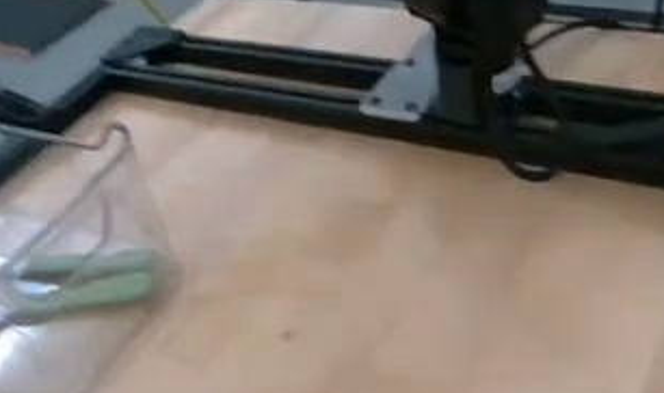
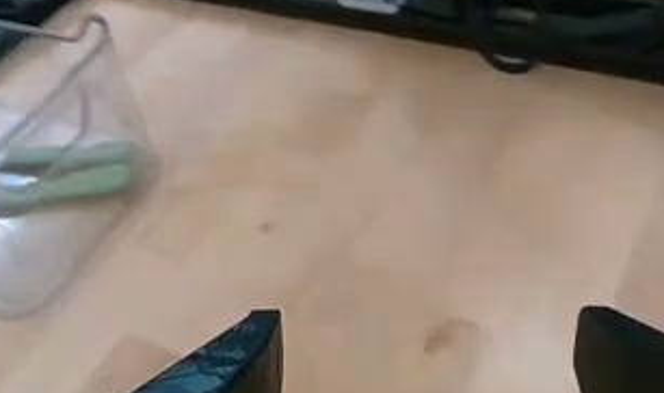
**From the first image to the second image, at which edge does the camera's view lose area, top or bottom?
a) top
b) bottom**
a

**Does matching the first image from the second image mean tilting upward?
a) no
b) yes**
b

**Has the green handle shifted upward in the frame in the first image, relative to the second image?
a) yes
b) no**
b

